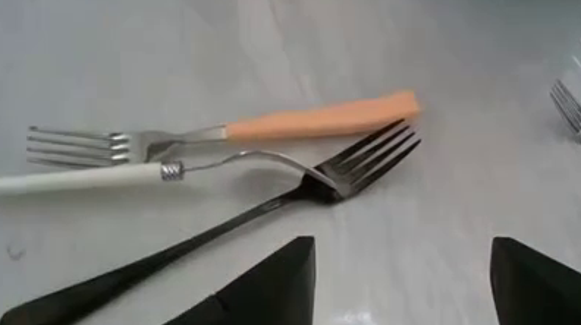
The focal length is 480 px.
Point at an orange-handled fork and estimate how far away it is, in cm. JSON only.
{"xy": [311, 119], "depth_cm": 25.9}
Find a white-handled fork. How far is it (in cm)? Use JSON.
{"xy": [60, 180], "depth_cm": 22.1}
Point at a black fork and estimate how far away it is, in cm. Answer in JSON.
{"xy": [197, 242], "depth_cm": 22.4}
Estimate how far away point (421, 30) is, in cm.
33.6
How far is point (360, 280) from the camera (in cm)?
23.1
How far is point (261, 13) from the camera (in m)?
0.32
